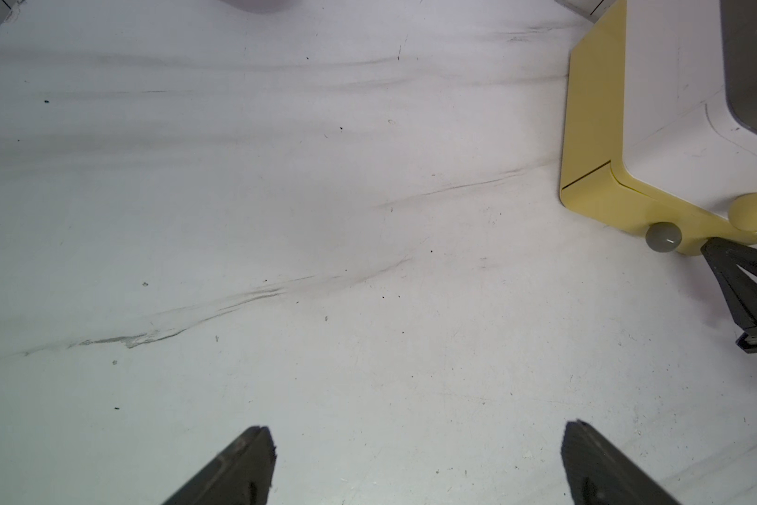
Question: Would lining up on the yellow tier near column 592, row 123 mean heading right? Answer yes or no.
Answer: yes

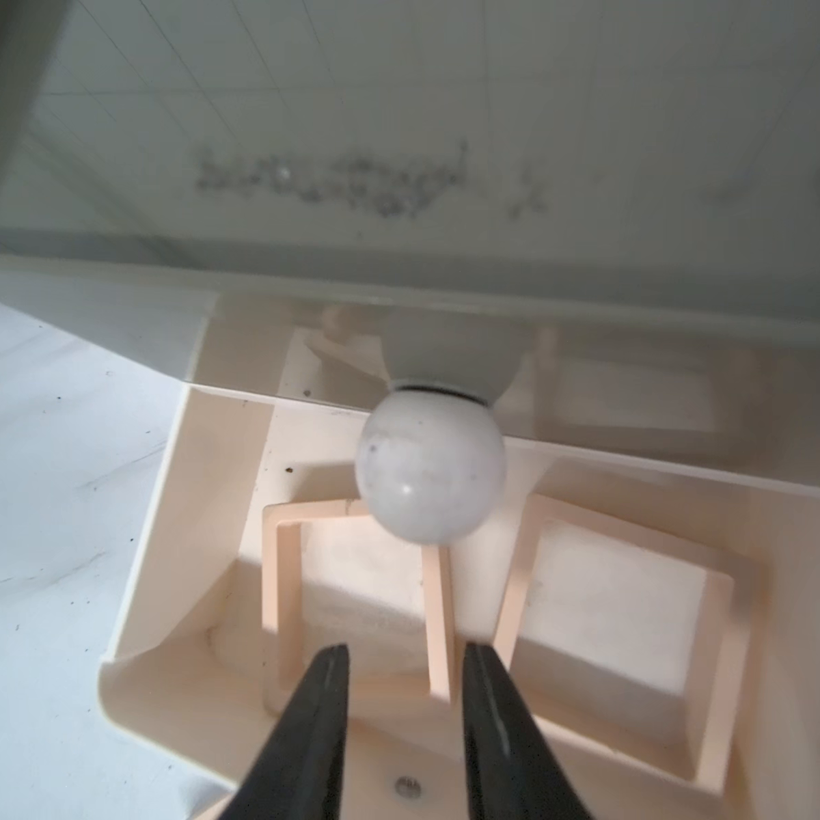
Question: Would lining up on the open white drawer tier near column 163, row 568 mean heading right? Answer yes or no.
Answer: no

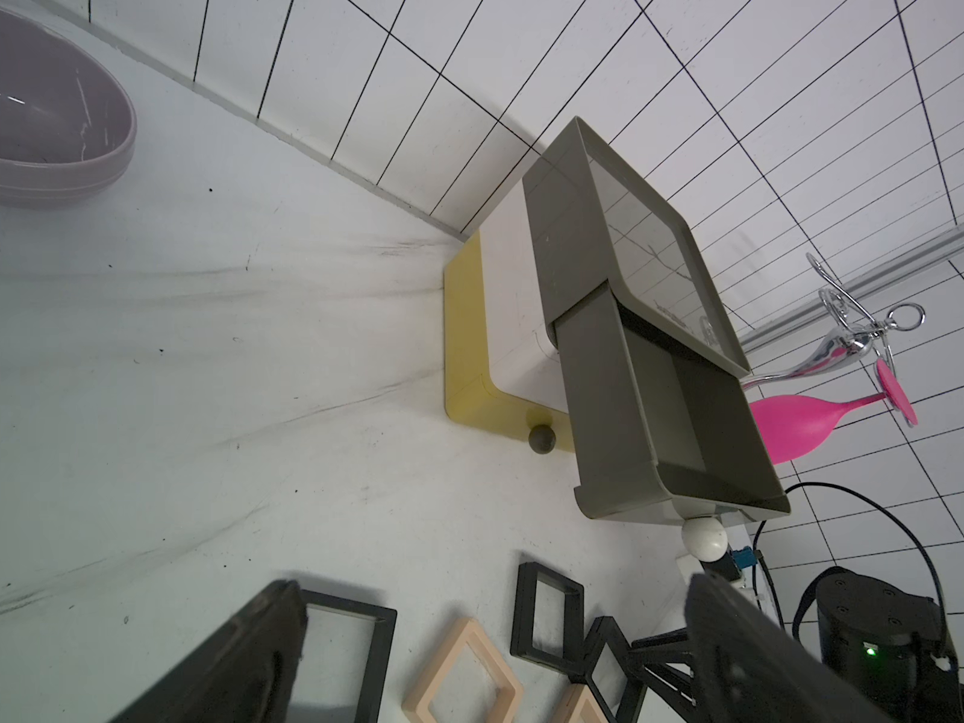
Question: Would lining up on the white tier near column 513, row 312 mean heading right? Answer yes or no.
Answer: yes

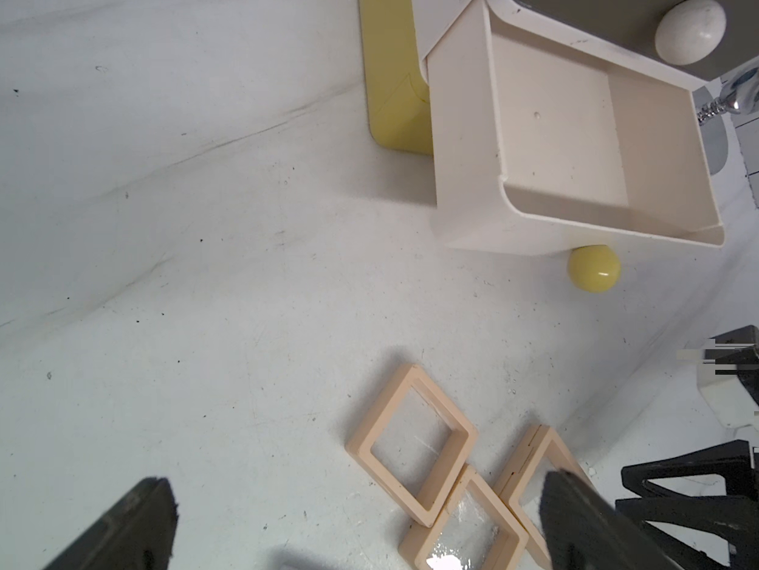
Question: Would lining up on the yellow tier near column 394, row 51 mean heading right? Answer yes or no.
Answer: yes

